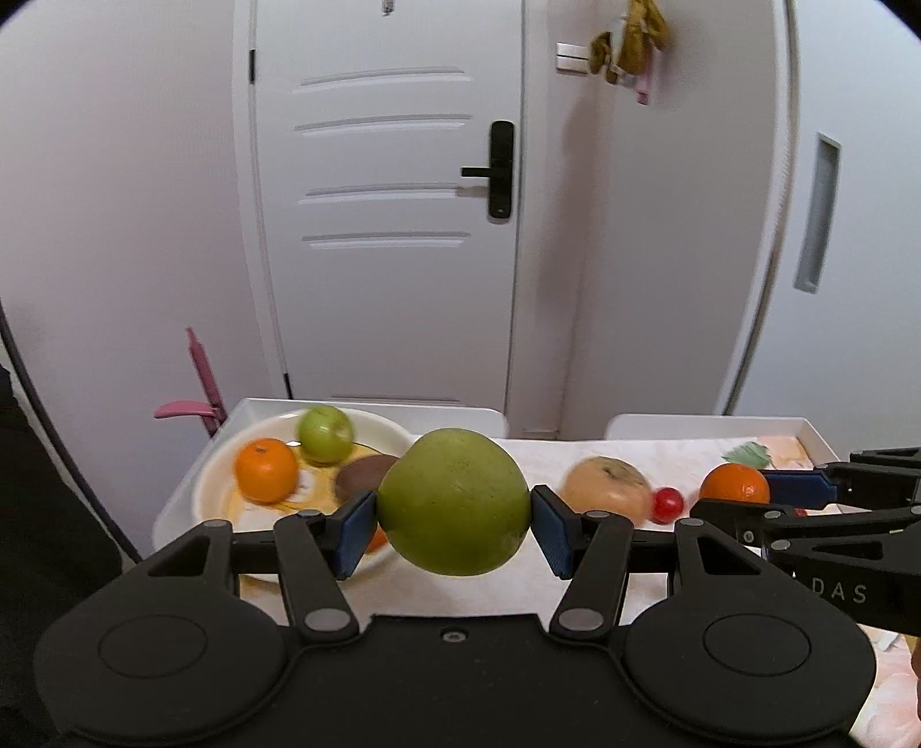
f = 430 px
Question: The big round orange located at (x=266, y=471) or the green apple located at (x=455, y=502): which one is farther away from the camera?
Answer: the big round orange

Question: What's the grasp width for the green apple located at (x=455, y=502) (cm)?
Answer: approximately 4.8cm

Question: Quick one: depth of the small red tomato located at (x=666, y=499) (cm)?
Answer: approximately 32.7cm

